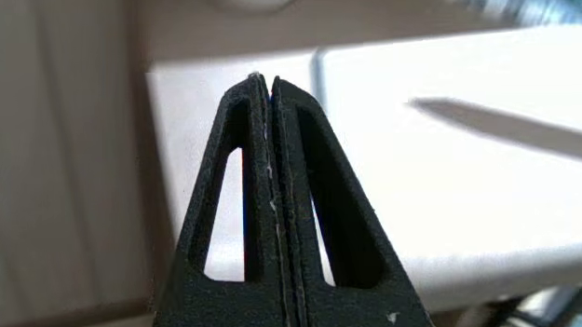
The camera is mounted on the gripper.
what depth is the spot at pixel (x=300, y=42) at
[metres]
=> 0.515
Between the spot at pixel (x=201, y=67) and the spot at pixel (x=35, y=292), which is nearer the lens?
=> spot at pixel (x=201, y=67)
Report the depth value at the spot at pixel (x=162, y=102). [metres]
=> 0.449
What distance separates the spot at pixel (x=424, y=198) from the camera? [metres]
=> 0.424
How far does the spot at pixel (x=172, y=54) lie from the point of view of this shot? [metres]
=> 0.489
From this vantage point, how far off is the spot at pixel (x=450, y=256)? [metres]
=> 0.407
